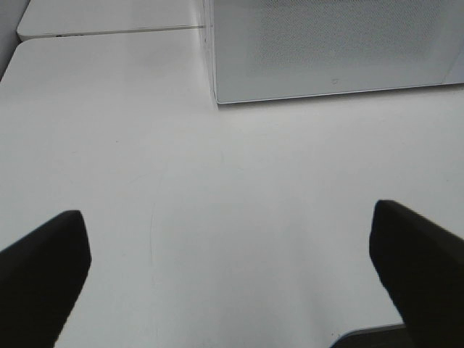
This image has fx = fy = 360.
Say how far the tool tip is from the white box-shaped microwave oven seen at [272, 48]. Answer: 39.9 centimeters.
